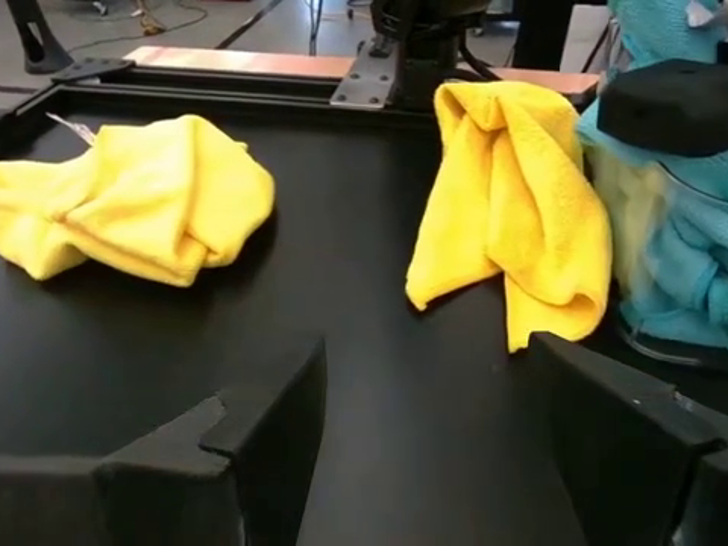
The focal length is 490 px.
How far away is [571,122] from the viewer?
35.4 centimetres

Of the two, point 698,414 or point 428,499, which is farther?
point 428,499

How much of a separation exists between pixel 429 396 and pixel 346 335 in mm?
60

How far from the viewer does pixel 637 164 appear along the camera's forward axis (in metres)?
0.228

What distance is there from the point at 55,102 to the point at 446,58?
384mm

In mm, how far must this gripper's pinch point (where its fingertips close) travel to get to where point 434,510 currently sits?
127

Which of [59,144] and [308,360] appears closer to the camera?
[308,360]

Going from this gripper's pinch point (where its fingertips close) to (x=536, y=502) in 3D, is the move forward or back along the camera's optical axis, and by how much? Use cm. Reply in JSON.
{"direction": "forward", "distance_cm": 9.7}

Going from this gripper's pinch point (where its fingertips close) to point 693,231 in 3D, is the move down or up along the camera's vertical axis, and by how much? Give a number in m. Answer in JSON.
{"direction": "up", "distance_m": 0.040}

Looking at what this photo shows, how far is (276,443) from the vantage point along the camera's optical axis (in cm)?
7.6

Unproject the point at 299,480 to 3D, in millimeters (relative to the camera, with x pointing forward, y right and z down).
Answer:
(90, -12, 38)

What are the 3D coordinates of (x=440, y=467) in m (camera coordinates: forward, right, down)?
(0.220, 0.035, 0.088)

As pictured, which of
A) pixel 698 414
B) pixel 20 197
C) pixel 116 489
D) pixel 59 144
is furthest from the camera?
pixel 59 144

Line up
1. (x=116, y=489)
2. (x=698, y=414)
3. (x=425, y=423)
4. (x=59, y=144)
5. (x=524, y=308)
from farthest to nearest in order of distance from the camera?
(x=59, y=144)
(x=524, y=308)
(x=425, y=423)
(x=698, y=414)
(x=116, y=489)

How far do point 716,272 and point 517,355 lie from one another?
10.3 centimetres

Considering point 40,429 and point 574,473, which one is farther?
point 40,429

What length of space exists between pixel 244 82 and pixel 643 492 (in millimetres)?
529

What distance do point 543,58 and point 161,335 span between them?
76.7 centimetres

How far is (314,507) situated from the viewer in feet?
0.686

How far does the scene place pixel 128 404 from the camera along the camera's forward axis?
0.251 m

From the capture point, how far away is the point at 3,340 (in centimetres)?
28.5

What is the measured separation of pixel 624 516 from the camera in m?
0.070

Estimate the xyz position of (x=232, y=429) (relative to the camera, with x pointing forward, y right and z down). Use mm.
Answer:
(65, -17, 21)

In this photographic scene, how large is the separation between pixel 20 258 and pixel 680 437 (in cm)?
36.5

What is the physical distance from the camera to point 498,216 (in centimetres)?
31.2

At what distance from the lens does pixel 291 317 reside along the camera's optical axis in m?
0.291

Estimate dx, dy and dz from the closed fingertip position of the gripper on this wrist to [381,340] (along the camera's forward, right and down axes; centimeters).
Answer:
(16.7, -0.4, 1.8)
